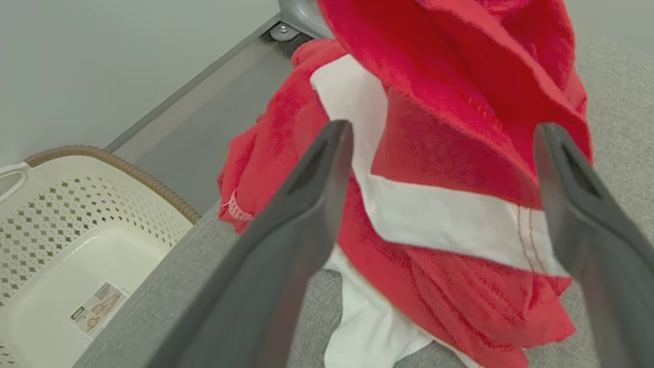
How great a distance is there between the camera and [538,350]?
229 mm

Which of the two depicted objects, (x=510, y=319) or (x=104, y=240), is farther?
(x=104, y=240)

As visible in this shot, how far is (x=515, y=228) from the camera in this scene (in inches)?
5.61

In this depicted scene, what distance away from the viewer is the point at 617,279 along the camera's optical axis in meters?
0.065

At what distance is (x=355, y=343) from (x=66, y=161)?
0.511 meters

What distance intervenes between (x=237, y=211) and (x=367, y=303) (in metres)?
0.089

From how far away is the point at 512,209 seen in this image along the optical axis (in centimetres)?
14.0

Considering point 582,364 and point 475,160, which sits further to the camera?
point 582,364

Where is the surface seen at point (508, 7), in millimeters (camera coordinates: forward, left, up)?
(129, -56, 55)

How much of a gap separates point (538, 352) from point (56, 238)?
61.6 centimetres

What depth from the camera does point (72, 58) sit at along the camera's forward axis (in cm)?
57.8

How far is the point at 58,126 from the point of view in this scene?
61.3 cm

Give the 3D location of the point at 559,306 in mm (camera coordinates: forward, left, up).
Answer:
(185, -97, -53)

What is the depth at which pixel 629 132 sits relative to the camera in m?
0.287

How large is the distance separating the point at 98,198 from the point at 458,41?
0.626m

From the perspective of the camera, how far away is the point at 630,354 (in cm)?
5.9

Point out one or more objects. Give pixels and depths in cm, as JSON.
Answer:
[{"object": "white hem", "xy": [362, 351], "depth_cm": 23.1}, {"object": "cream basket", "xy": [14, 229], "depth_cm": 62.5}, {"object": "small printed sticker", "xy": [98, 306], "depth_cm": 65.7}]
